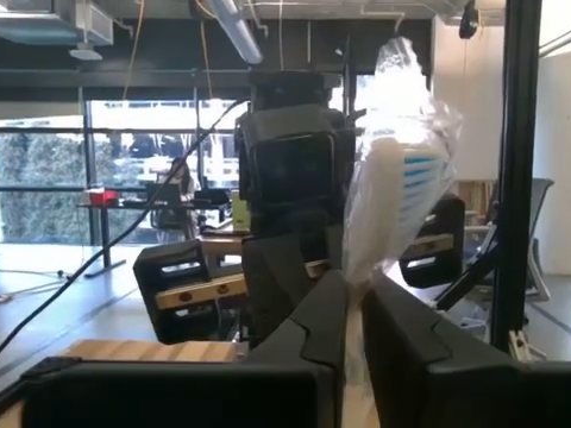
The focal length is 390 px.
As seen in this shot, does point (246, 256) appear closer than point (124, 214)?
Yes

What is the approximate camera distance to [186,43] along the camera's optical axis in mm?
4509

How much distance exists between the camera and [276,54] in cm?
435.9

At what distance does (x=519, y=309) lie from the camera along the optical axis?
20.57 inches

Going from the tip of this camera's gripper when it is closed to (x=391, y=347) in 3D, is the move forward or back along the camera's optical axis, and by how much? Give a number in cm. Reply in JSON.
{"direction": "back", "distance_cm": 3.7}

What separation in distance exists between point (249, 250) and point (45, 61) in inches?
217.39

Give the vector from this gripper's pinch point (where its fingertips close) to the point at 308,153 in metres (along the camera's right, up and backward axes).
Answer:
(-0.007, 0.053, -0.105)

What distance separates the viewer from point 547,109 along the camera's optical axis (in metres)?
3.79

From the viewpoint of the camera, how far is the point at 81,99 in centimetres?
468.5

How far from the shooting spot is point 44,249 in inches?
191.68

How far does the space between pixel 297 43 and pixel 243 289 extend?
4546mm

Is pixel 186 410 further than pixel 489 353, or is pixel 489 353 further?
pixel 489 353

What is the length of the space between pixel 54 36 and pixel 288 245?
5.25 meters

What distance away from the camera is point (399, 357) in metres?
0.07

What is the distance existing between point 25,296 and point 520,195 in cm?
425.1

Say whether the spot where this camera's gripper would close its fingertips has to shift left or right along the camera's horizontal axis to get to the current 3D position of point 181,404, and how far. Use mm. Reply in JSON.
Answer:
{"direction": "left", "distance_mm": 30}

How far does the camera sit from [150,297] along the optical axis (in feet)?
0.69

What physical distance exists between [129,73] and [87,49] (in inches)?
17.98

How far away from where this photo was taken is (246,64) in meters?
4.49

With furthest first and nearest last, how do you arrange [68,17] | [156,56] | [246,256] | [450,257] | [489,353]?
[156,56], [68,17], [450,257], [246,256], [489,353]

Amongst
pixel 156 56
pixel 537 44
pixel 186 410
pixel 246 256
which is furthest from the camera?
pixel 156 56

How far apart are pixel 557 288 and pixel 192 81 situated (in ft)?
14.66

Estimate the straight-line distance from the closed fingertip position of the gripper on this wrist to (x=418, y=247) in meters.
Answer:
0.13

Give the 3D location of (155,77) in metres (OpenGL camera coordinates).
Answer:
(-1.489, 1.571, -4.588)

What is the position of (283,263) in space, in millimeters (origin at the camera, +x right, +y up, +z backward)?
(0, -25, -193)

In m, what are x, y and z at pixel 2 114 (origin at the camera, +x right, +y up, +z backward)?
(-3.279, 1.159, -4.775)

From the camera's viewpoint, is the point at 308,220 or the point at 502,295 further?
the point at 502,295
